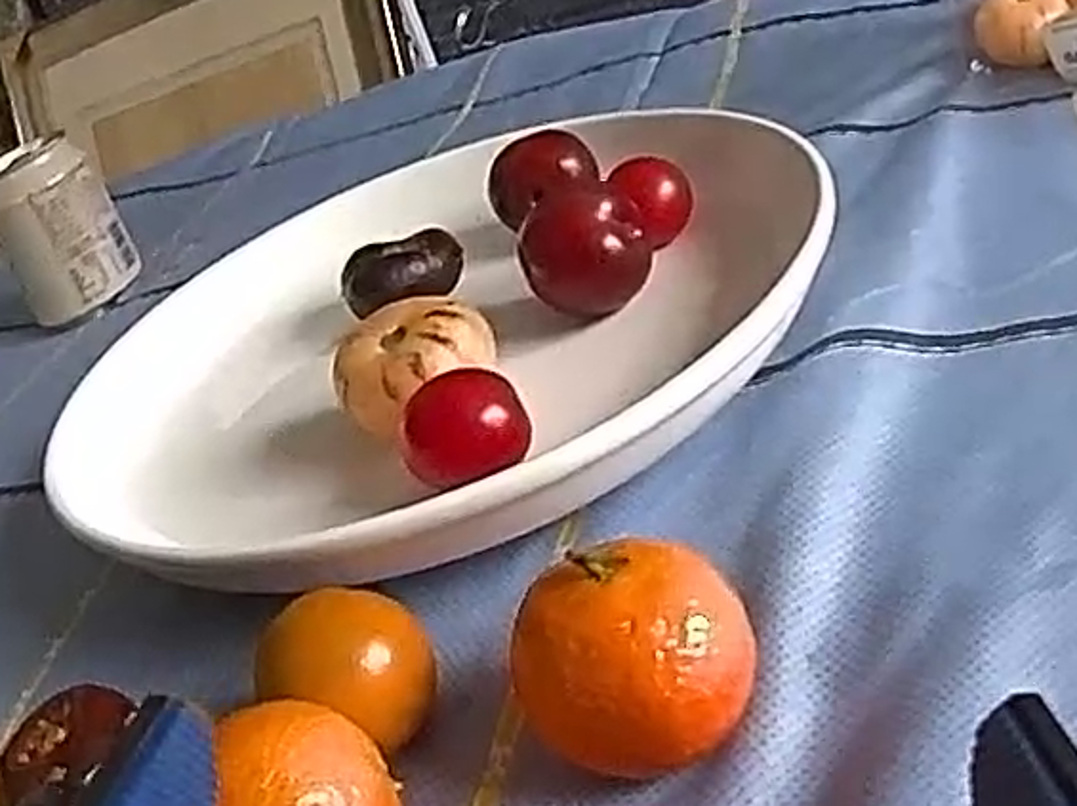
Would you say the orange is wider than 2.7 in? Return JSON.
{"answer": false}
Say which is more distant from the camera: the plate or the orange. Return JSON.
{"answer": "plate"}
What is the Euclidean distance between the orange at (x=629, y=656) and the plate at (x=191, y=452)? Give it in inches. Return JSON.
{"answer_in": 8.6}
